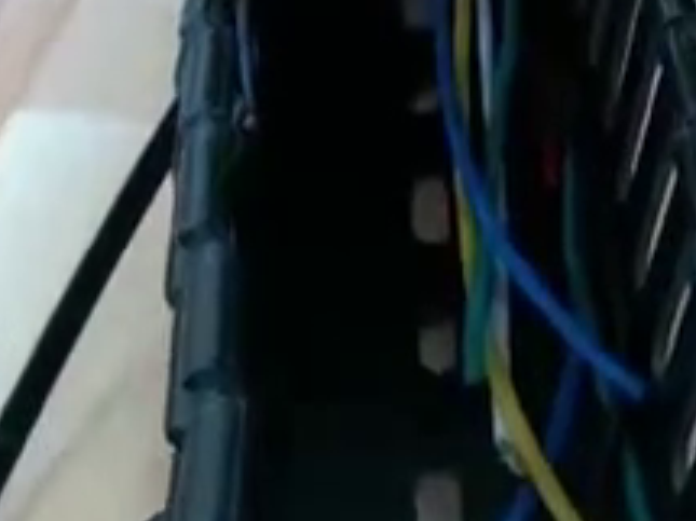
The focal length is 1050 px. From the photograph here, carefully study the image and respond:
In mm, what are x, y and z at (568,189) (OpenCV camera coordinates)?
(28, -9, 136)

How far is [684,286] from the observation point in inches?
3.98

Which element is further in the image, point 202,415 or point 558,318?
point 558,318

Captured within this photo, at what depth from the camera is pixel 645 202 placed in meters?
0.12

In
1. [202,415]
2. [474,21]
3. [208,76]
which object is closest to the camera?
[202,415]

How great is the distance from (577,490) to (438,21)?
64mm

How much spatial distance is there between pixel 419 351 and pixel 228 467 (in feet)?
0.18

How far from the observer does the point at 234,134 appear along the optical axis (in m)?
0.10

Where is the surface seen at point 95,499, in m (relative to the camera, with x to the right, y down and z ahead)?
(-0.035, 0.034, 0.144)

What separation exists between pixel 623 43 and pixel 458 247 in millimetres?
33

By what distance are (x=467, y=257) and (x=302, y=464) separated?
0.03 meters

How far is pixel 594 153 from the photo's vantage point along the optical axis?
135 millimetres

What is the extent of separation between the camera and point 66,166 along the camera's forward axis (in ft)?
0.61

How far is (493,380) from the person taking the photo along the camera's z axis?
0.404 ft

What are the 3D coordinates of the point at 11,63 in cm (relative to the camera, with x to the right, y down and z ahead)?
(-6.5, -3.8, 20.7)

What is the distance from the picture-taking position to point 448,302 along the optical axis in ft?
0.45

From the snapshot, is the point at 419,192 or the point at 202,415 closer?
the point at 202,415

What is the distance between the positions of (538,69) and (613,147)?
0.02 meters

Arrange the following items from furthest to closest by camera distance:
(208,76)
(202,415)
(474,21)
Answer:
(474,21) > (208,76) > (202,415)

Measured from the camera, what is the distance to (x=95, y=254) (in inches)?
6.84

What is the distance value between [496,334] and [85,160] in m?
0.09

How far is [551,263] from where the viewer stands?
0.431ft

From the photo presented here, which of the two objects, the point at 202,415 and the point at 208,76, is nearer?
the point at 202,415
